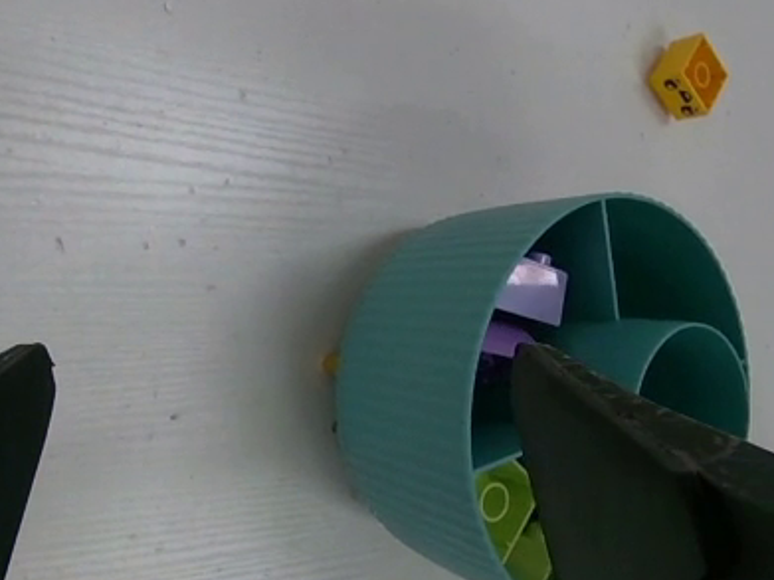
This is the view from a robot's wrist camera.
Measured only along the gripper's pointing direction, how far away from the fingertips is the round teal dish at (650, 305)? Round it.

Approx. 10 centimetres

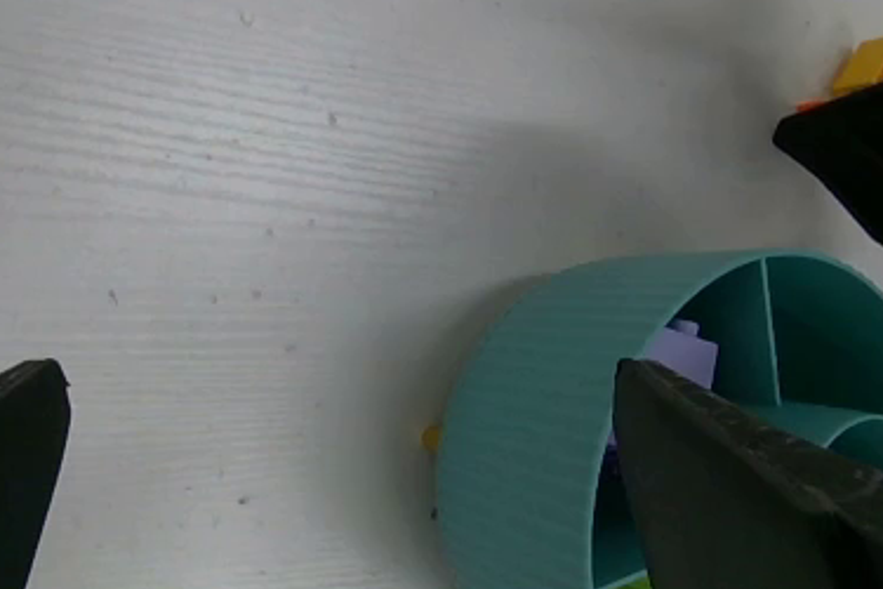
Measured only along the gripper's pointing direction, how far away from the fingertips is the round teal dish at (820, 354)? Round it.

Approx. 9 centimetres

